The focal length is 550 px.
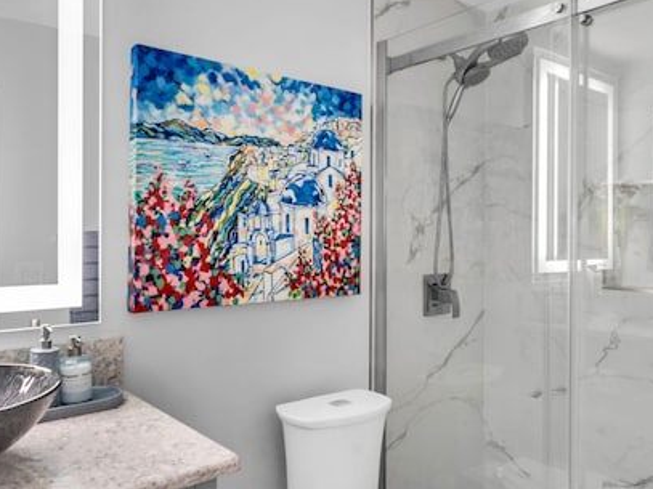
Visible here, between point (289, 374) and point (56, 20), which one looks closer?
point (56, 20)

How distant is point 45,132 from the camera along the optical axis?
142 centimetres

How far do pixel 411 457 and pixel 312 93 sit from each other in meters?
1.44

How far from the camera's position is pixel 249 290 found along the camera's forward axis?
180 cm

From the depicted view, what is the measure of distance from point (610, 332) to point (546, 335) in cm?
21

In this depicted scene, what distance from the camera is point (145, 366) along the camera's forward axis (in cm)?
158

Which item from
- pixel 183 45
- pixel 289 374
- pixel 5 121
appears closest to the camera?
pixel 5 121

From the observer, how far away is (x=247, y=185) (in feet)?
5.88

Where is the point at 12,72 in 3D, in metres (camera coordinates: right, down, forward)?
(-0.83, -0.45, 1.36)

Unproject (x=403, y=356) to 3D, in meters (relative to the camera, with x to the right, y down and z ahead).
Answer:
(0.30, 0.44, 2.22)

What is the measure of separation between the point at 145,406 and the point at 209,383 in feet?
1.31

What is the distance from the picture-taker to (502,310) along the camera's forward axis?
196 centimetres

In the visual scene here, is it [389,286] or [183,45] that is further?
[389,286]

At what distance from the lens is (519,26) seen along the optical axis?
187 centimetres

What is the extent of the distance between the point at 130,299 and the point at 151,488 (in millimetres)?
715

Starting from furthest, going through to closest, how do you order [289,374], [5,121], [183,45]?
[289,374] → [183,45] → [5,121]

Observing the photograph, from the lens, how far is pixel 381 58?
2237 mm

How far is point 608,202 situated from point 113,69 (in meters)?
1.55

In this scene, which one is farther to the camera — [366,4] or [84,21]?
[366,4]

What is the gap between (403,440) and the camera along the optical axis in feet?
7.24

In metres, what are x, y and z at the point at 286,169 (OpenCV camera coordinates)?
(-0.14, -0.26, 1.91)

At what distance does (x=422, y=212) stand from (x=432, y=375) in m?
0.63

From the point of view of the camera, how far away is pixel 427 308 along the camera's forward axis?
7.14 feet
